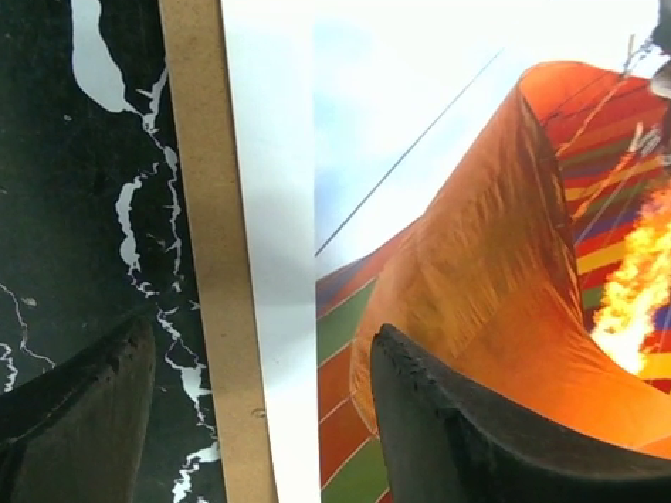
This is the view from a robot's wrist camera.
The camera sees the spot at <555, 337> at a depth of 20 centimetres.
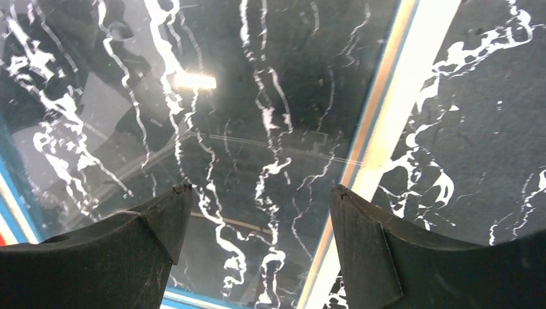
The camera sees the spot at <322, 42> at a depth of 15 centimetres.
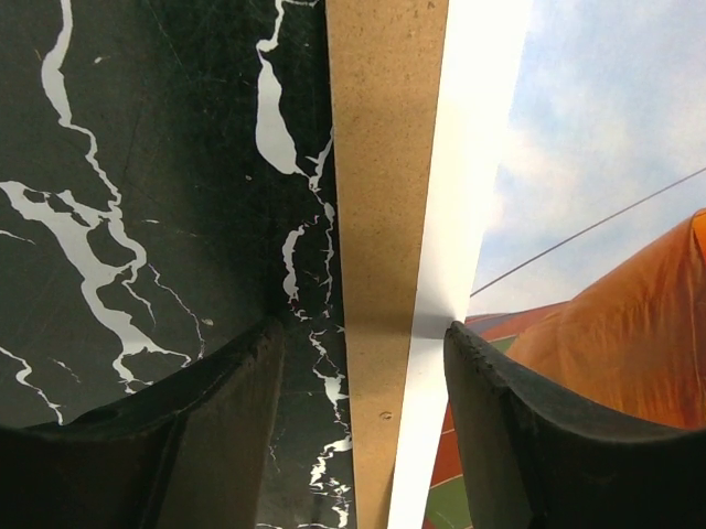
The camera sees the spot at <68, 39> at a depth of 9 centimetres.
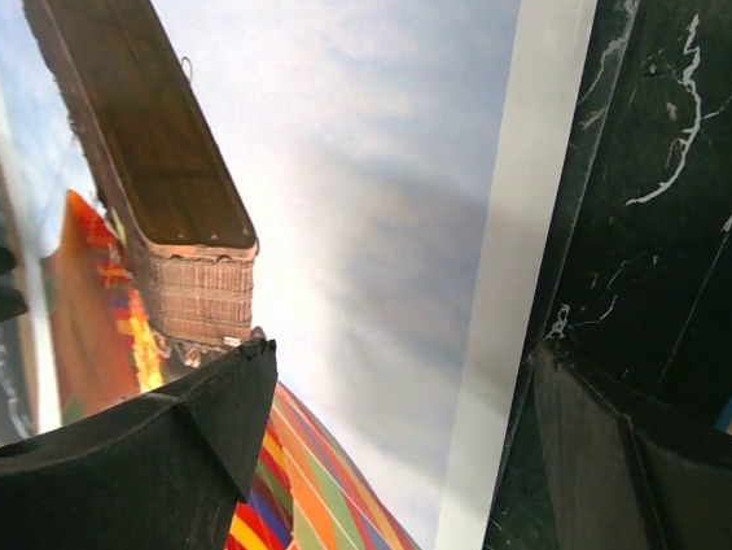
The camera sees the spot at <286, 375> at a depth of 22 centimetres.
